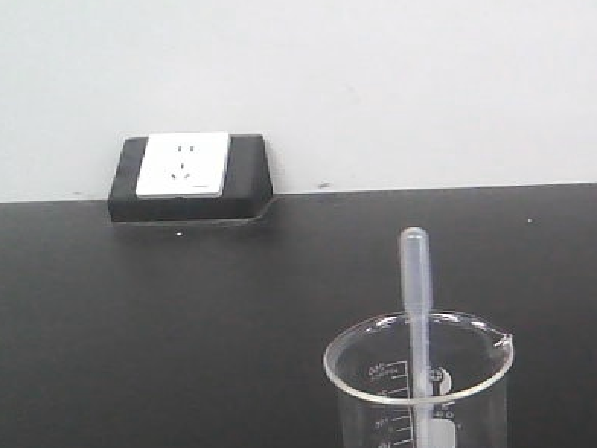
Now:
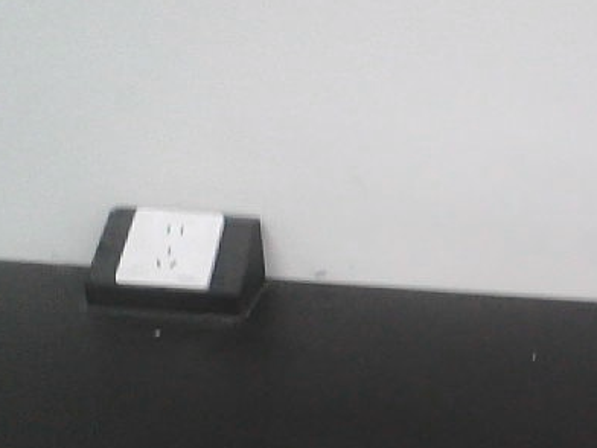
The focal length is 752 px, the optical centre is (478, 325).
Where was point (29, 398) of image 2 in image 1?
[69, 278]
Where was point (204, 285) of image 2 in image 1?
[218, 192]
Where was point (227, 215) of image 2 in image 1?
[232, 134]
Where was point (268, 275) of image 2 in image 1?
[275, 189]
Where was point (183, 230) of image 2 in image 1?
[193, 148]
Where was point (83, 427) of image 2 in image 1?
[121, 291]
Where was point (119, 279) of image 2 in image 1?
[139, 193]
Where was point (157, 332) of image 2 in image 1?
[179, 233]
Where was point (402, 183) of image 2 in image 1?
[391, 85]
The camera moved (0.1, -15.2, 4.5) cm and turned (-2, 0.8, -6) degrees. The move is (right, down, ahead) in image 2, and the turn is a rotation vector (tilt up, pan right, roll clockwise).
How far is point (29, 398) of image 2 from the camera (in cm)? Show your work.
Same point in image 1: (69, 278)
Lens distortion: small
Without the rotation = (69, 278) rotated by (2, -0.8, 6) degrees = (62, 208)
Shift in y = 208 - 398 = -190 px
Pixels from centre = 208 - 325 = -117 px
Depth = (focal length × move down - pixels from centre × move ahead) / shift = (752 × (-15.2) - (-117) × 4.5) / (-190) = (-11430.4 - (-526.5)) / (-190) = -10903.9 / (-190) = 57.4 cm
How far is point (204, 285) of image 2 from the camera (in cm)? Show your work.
Same point in image 1: (218, 192)
Lens distortion: small
Without the rotation = (218, 192) rotated by (2, -0.8, 6) degrees = (221, 137)
Shift in y = 137 - 285 = -148 px
Pixels from centre = 137 - 325 = -188 px
Depth = (focal length × move down - pixels from centre × move ahead) / shift = (752 × (-15.2) - (-188) × 4.5) / (-148) = (-11430.4 - (-846)) / (-148) = -10584.4 / (-148) = 71.5 cm
